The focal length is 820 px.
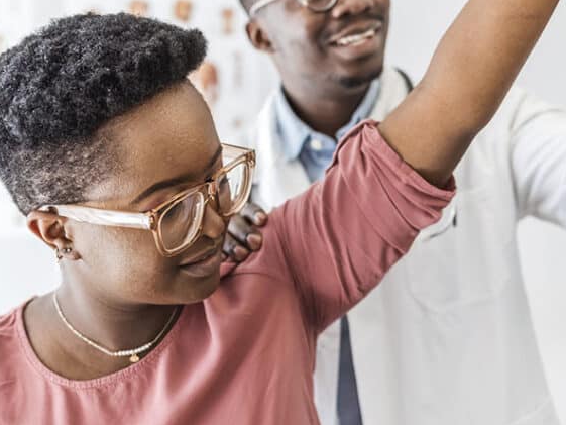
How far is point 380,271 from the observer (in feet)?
3.05

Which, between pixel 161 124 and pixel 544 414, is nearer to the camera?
pixel 161 124

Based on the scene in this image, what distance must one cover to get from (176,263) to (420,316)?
0.59 m

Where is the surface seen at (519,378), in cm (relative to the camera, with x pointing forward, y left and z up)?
(136, -39, -27)

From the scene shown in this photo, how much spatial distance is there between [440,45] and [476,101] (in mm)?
72

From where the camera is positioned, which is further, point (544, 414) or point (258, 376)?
point (544, 414)

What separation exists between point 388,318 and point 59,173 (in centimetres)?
66

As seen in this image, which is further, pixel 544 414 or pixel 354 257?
pixel 544 414

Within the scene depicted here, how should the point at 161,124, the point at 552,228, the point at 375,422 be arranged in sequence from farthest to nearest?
the point at 552,228 > the point at 375,422 > the point at 161,124

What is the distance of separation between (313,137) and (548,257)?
2.12ft

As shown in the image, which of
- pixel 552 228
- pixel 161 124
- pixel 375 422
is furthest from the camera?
pixel 552 228

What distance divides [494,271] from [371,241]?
1.68 feet

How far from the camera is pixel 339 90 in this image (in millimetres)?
1340

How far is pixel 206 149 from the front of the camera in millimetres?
837

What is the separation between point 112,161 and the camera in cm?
81

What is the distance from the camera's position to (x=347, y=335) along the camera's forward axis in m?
1.30

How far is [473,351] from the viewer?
1319 millimetres

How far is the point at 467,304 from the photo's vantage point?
4.36 feet

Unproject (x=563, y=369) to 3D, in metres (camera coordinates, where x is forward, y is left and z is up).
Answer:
(1.75, -0.60, -0.34)

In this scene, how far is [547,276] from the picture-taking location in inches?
67.5

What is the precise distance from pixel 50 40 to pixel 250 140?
65 centimetres

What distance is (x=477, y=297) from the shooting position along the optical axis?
134 cm

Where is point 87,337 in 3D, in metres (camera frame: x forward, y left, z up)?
(0.93, 0.22, -0.14)
